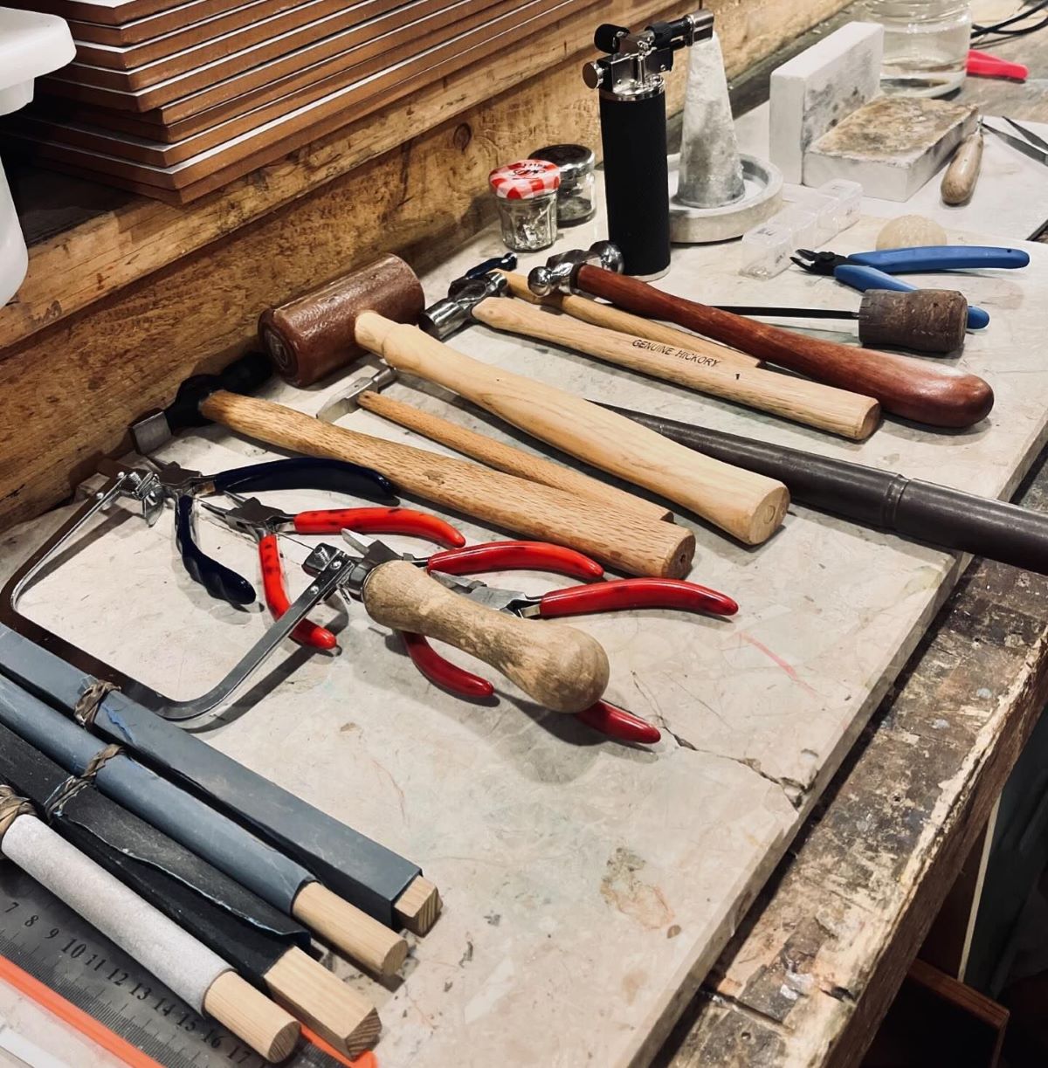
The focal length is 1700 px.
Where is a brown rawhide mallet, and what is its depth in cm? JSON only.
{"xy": [511, 396], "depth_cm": 86.3}
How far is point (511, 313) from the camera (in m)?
0.952
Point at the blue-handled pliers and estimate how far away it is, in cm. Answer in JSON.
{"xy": [910, 264], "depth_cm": 95.4}
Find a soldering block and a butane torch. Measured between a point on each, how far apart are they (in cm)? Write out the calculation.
Soldering block: at (890, 145), depth ≈ 108.9 cm
Butane torch: at (637, 133), depth ≈ 94.8 cm
Difference in the image plane ≈ 17.3 cm
Depth difference = 108.9 - 94.8 = 14.1 cm
Distance = √(difference in the image plane² + depth difference²) = √(17.3² + 14.1²) = 22.3 cm
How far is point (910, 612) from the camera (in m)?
0.749
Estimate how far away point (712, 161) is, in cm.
102.2
